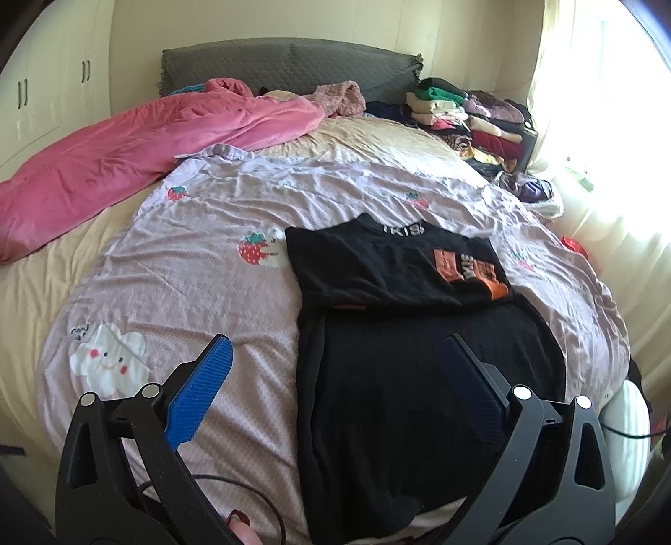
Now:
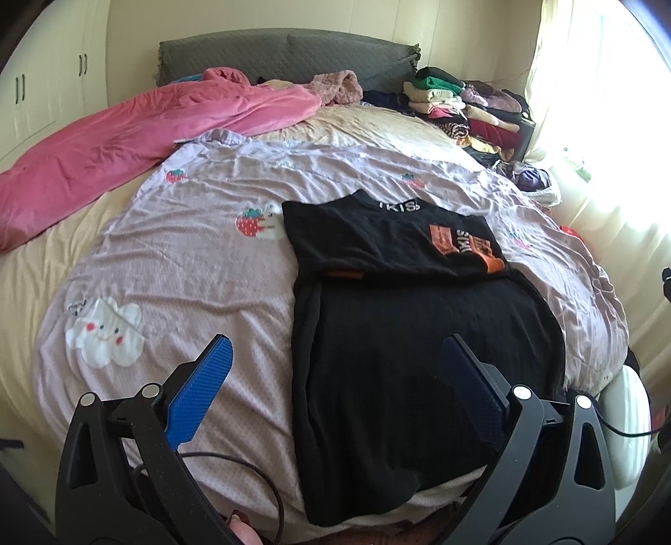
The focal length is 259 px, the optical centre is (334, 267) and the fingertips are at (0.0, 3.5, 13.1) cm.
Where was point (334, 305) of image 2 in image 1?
[338, 340]
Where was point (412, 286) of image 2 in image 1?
[416, 316]
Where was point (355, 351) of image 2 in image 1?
[359, 387]
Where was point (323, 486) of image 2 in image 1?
[326, 513]
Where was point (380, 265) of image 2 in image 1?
[383, 297]
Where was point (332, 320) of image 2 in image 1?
[336, 356]
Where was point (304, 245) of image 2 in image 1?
[307, 274]
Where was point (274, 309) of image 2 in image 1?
[279, 343]
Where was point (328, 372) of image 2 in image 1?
[332, 408]
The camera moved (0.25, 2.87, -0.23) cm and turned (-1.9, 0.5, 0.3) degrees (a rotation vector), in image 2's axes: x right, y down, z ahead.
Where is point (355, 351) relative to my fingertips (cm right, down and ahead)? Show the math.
Match in image 1: (359, 387)
Lens distortion: too large to triangulate
Estimated depth: about 24.3 cm
Right of the camera: about 2.0 cm
Down from the camera: about 8.2 cm
From the fingertips = (right, down, depth) - fingertips = (2.0, 8.2, 24.3) - (0.0, 3.5, 13.1) = (2.0, 4.7, 11.2) cm
If I closed now, would that point be between the fingertips? no
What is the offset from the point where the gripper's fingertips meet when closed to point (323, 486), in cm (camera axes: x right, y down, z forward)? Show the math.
Match in image 1: (326, 513)
Lens distortion: too large to triangulate
Estimated depth: about 16.1 cm
Right of the camera: about -1.0 cm
Down from the camera: about 18.7 cm
From the fingertips = (right, down, depth) - fingertips = (-1.0, 18.7, 16.1) - (0.0, 3.5, 13.1) = (-1.0, 15.2, 3.0) cm
If I closed now, would that point be between the fingertips? no
